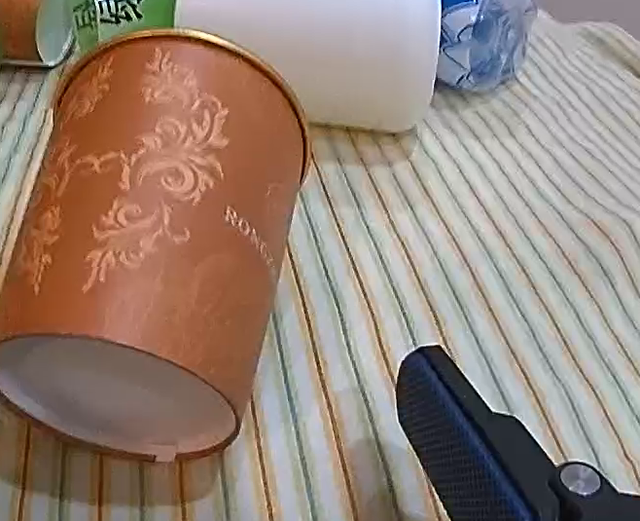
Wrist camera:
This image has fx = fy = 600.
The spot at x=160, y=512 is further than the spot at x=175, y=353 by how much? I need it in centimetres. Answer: 2.2
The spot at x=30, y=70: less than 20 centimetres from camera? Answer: No
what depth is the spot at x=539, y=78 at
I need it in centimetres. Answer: 29.9
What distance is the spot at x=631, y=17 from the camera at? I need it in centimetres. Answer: 92.0
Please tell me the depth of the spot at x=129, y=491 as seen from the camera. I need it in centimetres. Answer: 12.4
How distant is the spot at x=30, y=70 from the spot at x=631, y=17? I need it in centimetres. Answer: 102.7
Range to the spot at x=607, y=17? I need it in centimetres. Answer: 98.2
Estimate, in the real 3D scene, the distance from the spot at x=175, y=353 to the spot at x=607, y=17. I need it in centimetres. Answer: 115.3
